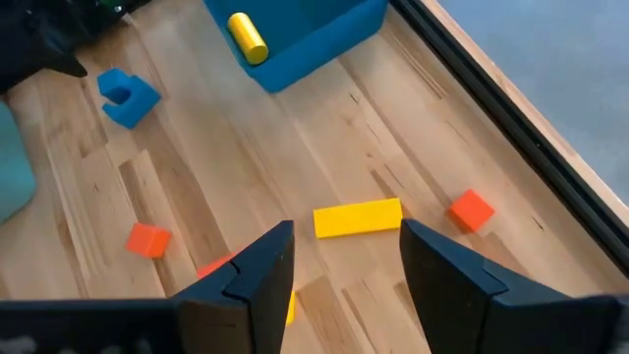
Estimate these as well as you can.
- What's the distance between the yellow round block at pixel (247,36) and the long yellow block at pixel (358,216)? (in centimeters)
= 25.6
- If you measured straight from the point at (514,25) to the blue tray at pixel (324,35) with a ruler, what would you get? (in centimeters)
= 133.0
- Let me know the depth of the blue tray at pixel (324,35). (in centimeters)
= 34.2
